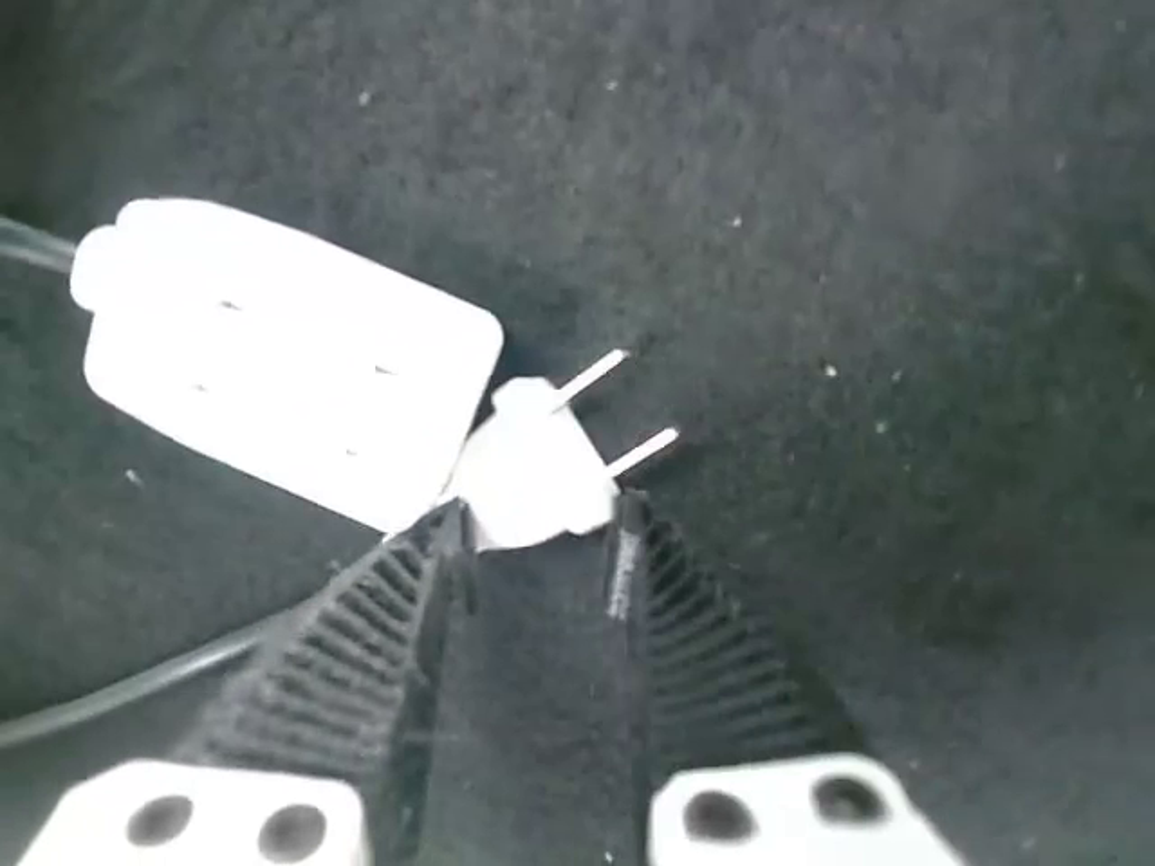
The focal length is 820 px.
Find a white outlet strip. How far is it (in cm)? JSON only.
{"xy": [289, 370], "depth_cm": 11.0}
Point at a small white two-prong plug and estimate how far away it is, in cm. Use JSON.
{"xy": [535, 471], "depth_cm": 11.7}
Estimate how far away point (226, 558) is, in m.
0.14
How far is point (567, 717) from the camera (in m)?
0.14
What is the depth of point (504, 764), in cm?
14.4
